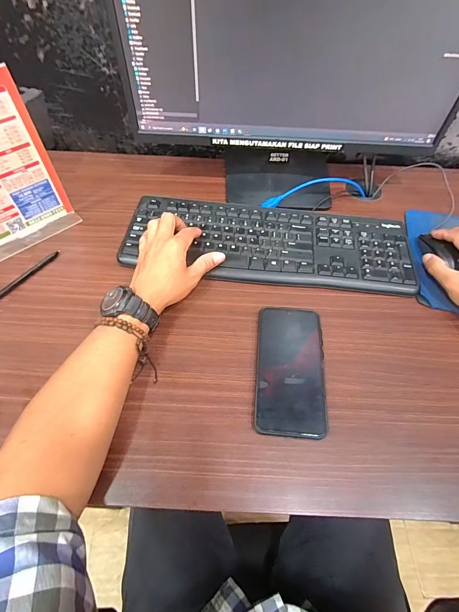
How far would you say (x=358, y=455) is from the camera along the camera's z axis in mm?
335

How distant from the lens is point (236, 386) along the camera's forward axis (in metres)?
0.372

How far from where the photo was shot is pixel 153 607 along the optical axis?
0.411 m

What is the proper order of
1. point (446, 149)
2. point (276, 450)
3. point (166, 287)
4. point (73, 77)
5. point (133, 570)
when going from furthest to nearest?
point (446, 149), point (73, 77), point (133, 570), point (166, 287), point (276, 450)

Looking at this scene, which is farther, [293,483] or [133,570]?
[133,570]

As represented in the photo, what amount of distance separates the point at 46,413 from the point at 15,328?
177mm

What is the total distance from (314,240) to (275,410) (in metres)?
0.268

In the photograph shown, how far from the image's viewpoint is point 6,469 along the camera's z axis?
0.255 m

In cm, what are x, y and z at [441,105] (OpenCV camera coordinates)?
(31.8, -30.2, 46.8)

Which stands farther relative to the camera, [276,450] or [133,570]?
[133,570]

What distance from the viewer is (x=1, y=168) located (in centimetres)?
42.3

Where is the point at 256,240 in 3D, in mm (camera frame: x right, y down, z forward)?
(41, -100, 478)

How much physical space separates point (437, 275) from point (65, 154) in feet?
2.281

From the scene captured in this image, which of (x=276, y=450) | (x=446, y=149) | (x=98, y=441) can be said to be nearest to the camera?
(x=98, y=441)

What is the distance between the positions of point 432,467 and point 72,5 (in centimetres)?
78.7

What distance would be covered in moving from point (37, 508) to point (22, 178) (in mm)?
425

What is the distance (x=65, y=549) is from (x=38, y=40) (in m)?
0.703

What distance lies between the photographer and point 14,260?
467 mm

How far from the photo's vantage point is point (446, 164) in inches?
25.84

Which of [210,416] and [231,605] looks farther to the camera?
[231,605]

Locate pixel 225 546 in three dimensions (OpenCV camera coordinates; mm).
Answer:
(-7, 403, 521)

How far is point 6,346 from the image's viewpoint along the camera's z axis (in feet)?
1.274

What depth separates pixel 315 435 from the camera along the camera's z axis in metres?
0.333
